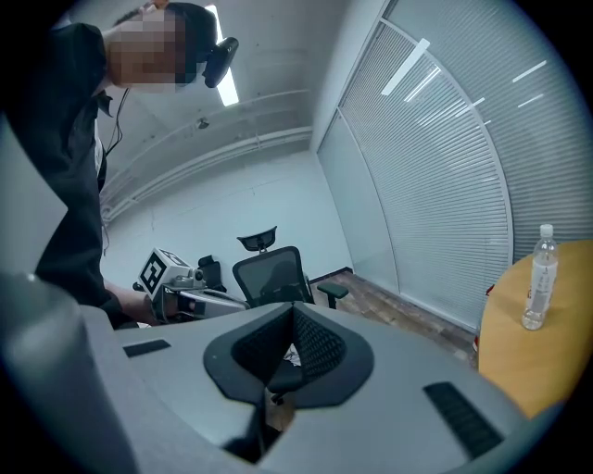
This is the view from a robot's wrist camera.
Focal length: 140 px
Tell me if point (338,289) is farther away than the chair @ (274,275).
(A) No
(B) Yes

A

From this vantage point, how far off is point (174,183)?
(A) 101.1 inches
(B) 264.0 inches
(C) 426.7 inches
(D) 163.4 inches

A

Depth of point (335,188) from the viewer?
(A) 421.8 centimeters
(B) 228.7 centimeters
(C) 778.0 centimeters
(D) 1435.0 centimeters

B

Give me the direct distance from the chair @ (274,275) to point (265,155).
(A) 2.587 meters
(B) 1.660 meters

A

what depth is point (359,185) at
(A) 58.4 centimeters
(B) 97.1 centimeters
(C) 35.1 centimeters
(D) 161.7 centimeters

D

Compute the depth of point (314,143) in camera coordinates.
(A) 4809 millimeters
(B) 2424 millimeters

B

